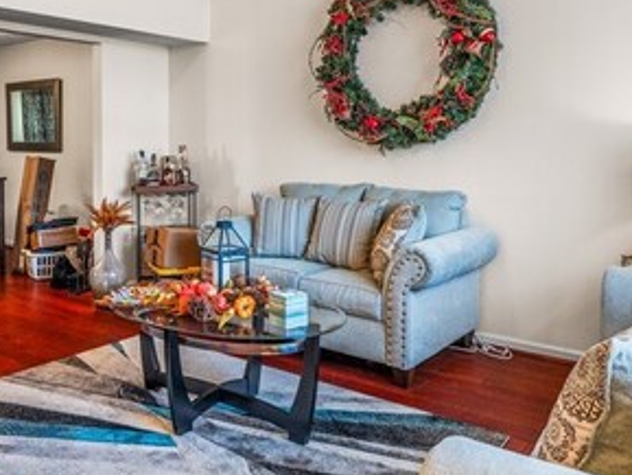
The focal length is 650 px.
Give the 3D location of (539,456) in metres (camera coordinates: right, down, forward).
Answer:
(0.45, 0.44, 1.48)

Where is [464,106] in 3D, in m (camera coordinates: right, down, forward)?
(0.88, -0.80, 3.98)

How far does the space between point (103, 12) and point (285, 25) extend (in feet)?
4.35

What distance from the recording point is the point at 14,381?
10.6 feet

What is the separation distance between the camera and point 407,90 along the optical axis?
428 centimetres

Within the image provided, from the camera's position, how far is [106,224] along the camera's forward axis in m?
4.80

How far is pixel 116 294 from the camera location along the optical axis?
2987 millimetres

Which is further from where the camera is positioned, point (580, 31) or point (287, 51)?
point (287, 51)

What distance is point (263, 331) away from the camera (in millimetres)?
2673

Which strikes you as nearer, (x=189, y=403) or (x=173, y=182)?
(x=189, y=403)

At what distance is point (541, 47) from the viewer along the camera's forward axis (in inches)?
153

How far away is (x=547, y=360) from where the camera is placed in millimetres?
4055

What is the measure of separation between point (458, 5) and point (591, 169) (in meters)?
1.21

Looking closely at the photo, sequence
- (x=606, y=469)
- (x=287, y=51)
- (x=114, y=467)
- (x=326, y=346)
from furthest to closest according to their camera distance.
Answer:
(x=287, y=51), (x=326, y=346), (x=114, y=467), (x=606, y=469)

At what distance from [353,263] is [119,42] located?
8.46ft

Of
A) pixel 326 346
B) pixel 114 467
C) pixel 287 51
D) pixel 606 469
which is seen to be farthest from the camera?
pixel 287 51

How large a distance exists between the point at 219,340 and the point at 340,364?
127cm

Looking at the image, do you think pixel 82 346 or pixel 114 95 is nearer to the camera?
pixel 82 346

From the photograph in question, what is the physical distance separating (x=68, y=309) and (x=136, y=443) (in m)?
2.16

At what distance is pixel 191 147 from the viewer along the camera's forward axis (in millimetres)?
5290

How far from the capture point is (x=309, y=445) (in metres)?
2.78

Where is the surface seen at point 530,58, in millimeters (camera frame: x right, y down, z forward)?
(1250, -1074, 3933)

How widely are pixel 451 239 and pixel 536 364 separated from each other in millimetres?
881
